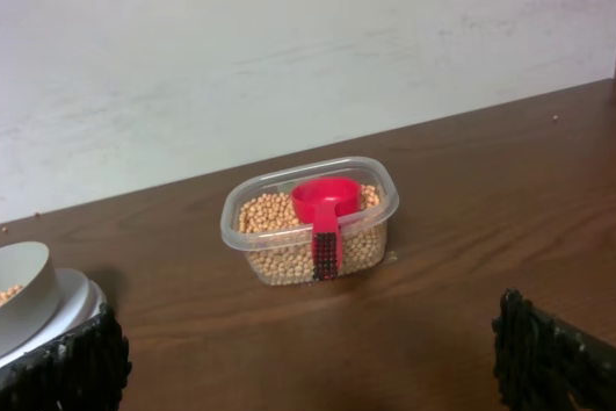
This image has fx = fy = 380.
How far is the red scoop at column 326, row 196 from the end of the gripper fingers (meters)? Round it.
0.26 m.

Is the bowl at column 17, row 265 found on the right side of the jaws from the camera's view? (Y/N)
N.

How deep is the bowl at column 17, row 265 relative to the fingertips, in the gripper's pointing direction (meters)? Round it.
0.23 m.

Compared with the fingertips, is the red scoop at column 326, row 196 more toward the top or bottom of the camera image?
Top.

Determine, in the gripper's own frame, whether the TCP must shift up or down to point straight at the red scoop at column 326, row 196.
Down.

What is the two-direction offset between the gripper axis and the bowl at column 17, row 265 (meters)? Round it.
Left 0.28 m; down 0.13 m.

